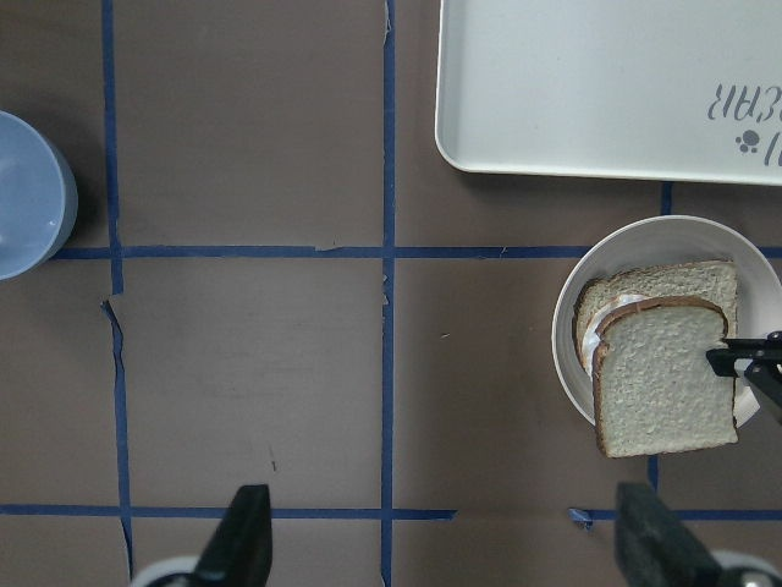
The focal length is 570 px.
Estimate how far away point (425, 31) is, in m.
0.480
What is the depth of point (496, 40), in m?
0.479
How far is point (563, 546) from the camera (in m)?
0.519
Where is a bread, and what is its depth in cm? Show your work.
Location: (661, 398)
Endpoints: (656, 299), (669, 451)
Apparent size = √((669 - 656)² + (451 - 299)²) = 153 px
Real size ≈ 12.8 cm
Distance = focal length · real size / apparent size = 570 · 12.8 / 153 = 47.7 cm
